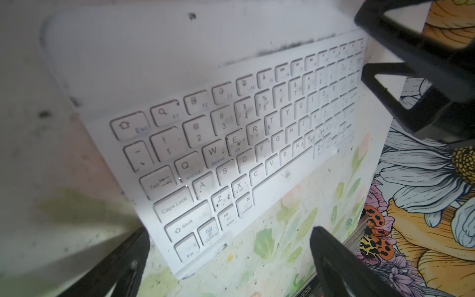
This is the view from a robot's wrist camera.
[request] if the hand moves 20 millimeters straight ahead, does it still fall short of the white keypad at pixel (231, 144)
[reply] Yes
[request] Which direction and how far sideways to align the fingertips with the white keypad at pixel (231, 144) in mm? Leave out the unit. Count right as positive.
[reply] -1
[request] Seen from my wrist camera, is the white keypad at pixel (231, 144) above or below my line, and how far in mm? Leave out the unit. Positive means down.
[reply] -35
